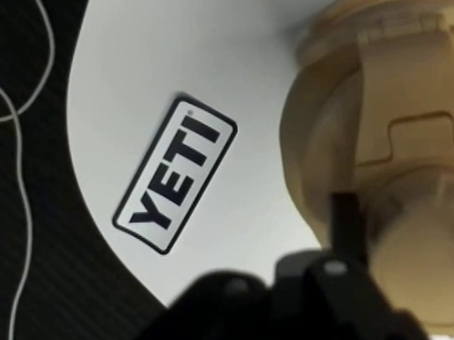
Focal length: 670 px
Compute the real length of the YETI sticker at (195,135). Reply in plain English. It's about 101 mm long.
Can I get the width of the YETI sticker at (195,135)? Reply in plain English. I'd say 43 mm.
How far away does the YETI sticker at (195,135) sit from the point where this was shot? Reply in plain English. It's 420 mm away.
